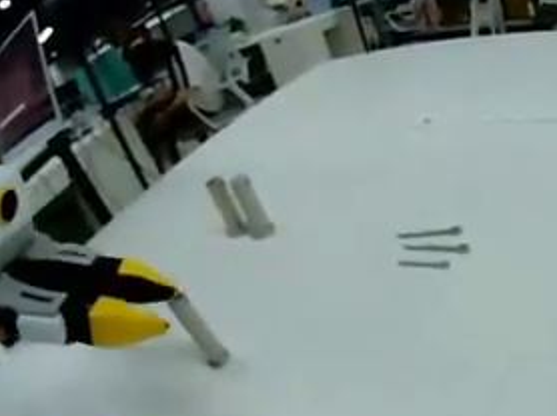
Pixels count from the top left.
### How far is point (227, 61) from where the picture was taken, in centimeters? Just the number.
267.8

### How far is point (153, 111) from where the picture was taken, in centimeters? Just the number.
233.2

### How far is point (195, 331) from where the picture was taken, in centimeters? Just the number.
27.9

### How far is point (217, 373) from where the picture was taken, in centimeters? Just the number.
28.6

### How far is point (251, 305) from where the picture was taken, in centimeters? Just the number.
34.0

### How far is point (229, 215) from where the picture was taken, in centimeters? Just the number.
44.5

